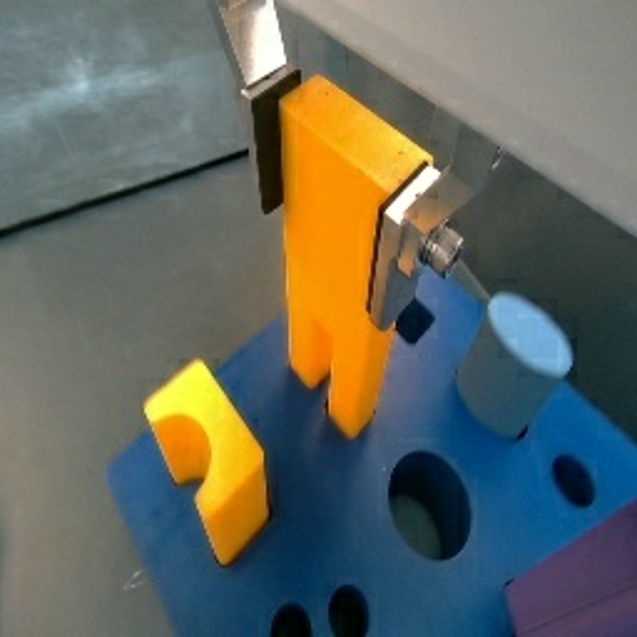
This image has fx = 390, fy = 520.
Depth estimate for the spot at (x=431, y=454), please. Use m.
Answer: Approximately 0.215 m
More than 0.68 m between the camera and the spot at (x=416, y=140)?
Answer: No
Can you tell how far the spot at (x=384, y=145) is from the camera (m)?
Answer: Approximately 0.123 m
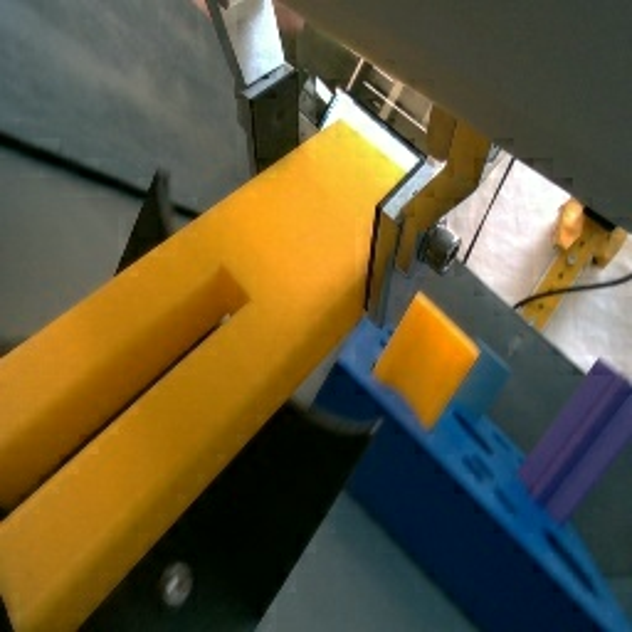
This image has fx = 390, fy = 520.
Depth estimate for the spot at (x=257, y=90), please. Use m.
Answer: Approximately 0.130 m
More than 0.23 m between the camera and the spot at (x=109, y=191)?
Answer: Yes
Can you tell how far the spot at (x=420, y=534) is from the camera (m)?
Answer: Approximately 0.237 m
